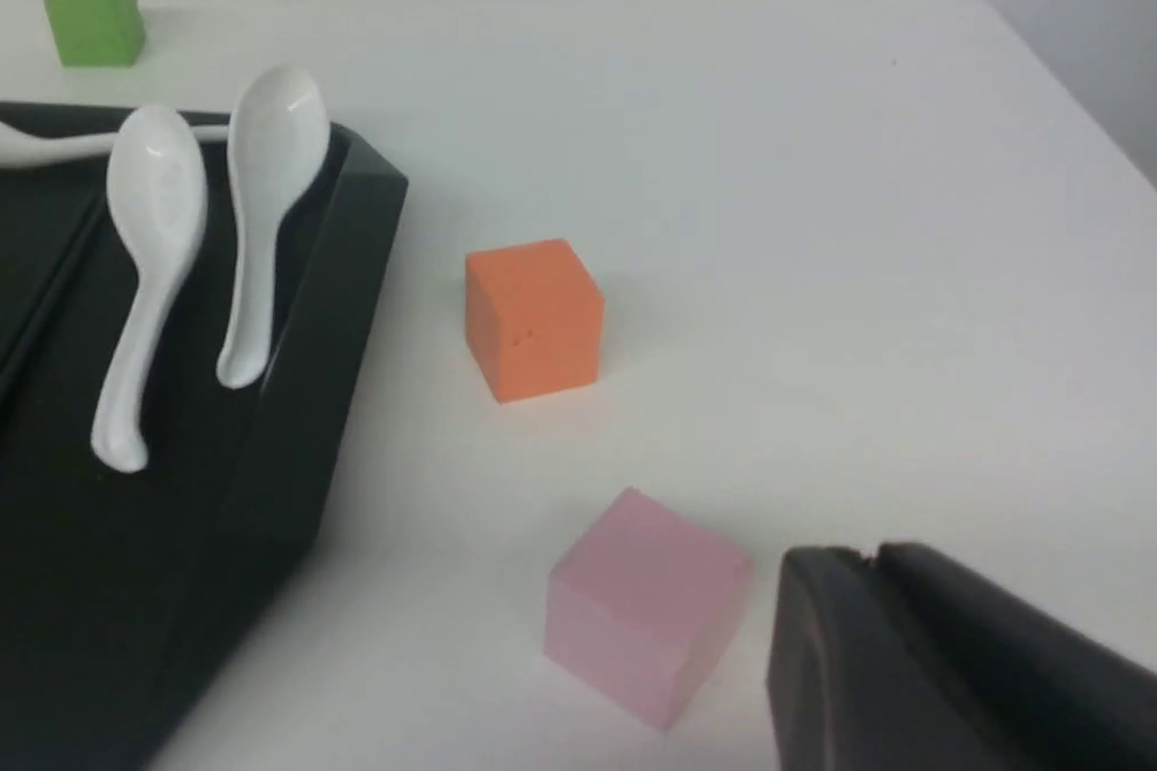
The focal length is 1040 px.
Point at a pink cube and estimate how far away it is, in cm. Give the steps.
Position in the image: (647, 605)
Edges: (588, 684), (696, 526)
Apparent size = √((696 − 588)² + (684 − 526)²) = 191 px
Real size ≈ 4.6 cm
Distance = focal length × real size / apparent size = 1040 × 4.6 / 191 = 25.0 cm
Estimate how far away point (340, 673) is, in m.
0.262
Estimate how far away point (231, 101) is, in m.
0.490
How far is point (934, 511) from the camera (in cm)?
29.7
